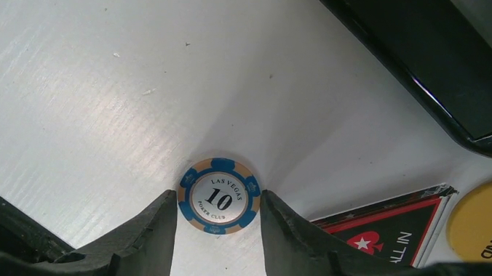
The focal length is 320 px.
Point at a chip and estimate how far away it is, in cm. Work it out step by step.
Position in the image: (220, 192)
Opposite edges: (219, 157), (219, 234)
Apparent size = 234 - 157 = 77 px
Actual size ≈ 3.9 cm
Distance from the camera = focal length × actual size / apparent size = 320 × 3.9 / 77 = 16.2 cm
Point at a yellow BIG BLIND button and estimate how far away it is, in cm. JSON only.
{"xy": [487, 219], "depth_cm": 14.4}
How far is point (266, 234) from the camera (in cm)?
12.1
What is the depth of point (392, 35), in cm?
10.9
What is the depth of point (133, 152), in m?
0.149
